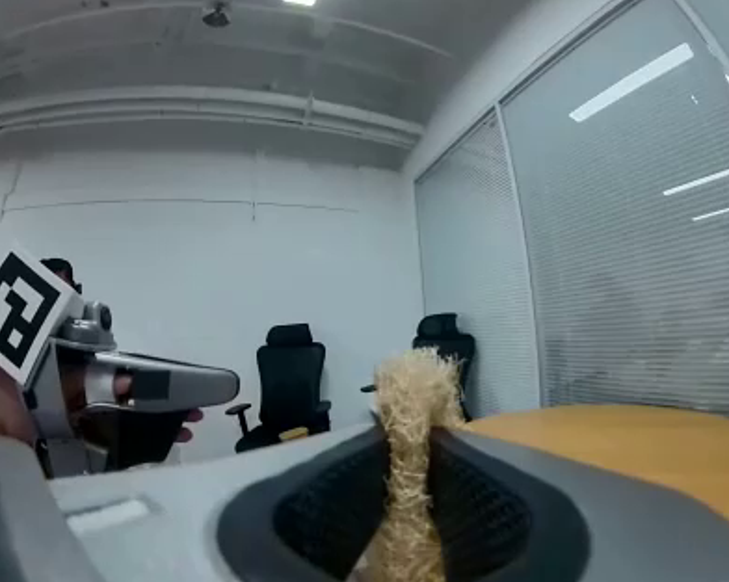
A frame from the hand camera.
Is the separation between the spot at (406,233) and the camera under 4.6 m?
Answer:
Yes
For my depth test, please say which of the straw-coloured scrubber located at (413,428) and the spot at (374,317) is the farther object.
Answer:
The spot at (374,317) is more distant.
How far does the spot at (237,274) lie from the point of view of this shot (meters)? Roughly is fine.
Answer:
It's roughly 2.2 m from the lens.
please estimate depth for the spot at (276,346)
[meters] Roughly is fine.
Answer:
Roughly 2.1 m.
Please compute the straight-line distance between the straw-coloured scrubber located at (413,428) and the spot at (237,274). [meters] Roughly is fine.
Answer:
I'd say 2.3 m.
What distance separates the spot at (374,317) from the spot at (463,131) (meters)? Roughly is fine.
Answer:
About 1.6 m, straight-line.
